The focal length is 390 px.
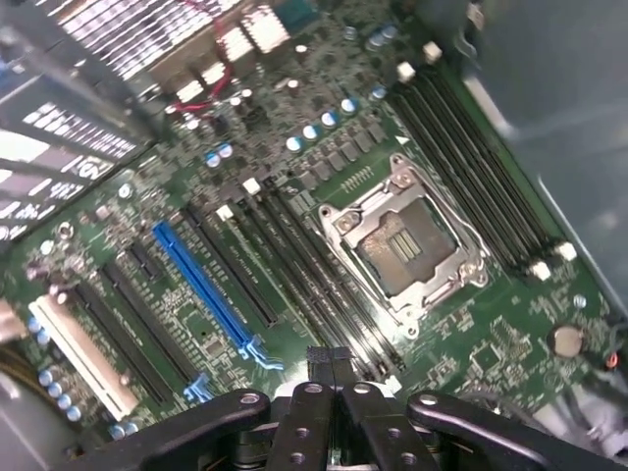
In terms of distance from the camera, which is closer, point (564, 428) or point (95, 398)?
point (95, 398)

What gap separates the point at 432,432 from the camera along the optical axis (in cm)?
9.5

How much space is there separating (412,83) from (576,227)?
0.136 metres

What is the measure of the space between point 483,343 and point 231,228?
0.587 feet

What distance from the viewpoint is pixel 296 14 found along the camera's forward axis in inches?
9.19

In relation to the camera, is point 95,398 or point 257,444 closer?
point 257,444

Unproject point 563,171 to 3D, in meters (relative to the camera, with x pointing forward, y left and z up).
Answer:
(0.221, -0.144, 0.040)

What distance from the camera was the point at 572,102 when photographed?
0.186 metres

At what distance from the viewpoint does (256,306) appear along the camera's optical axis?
0.766 ft

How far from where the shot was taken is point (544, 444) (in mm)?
81

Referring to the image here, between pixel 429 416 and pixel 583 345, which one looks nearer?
pixel 429 416

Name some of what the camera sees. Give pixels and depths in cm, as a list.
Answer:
- socket (402,245): 24.3 cm

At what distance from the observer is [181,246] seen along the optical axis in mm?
231

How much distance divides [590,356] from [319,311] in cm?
18.0

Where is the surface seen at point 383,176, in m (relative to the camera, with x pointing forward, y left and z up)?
(0.244, -0.044, 0.040)

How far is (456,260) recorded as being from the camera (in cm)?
24.4

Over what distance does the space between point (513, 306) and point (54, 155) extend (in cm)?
27.5

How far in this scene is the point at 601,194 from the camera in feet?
0.674
